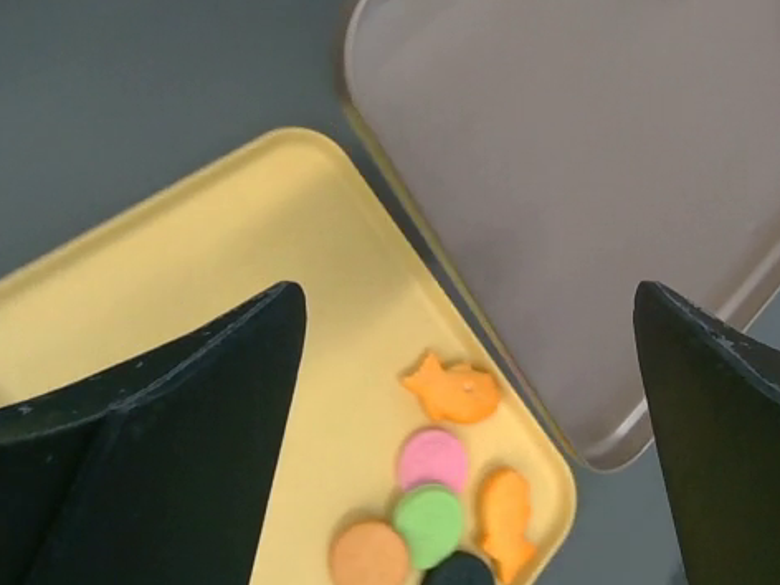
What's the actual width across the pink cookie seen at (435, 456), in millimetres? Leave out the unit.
30
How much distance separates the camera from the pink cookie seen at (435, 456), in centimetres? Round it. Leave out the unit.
38
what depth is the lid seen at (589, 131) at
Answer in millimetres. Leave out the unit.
204
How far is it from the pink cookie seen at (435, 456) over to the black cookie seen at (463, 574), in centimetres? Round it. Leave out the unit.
7
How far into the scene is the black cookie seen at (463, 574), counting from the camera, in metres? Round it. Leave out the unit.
0.36
